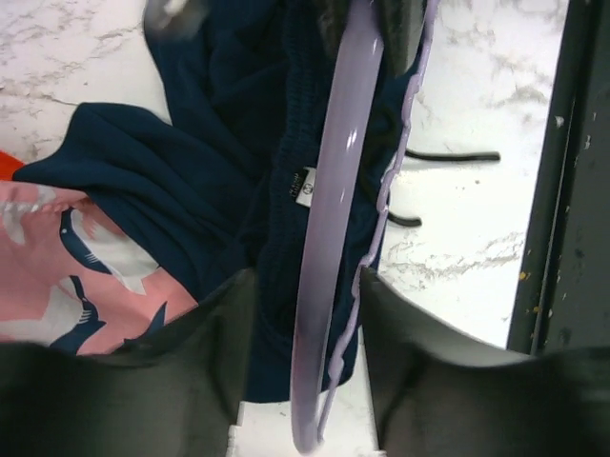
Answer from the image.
from the fingertips, is the pink shark-print shorts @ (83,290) under 0.2 m away
a) Yes
b) No
b
